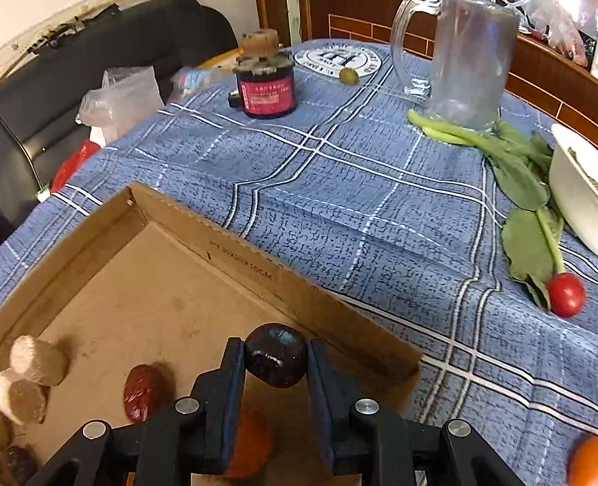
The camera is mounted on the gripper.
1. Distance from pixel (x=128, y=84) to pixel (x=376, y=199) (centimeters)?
65.5 cm
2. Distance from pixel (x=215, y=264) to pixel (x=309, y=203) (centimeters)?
6.8 cm
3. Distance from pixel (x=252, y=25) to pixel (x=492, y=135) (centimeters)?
132.6 cm
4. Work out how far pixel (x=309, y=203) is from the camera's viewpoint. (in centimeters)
18.6 cm
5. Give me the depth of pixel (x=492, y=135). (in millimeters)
252 mm
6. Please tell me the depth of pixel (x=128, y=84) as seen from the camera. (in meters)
0.561 m
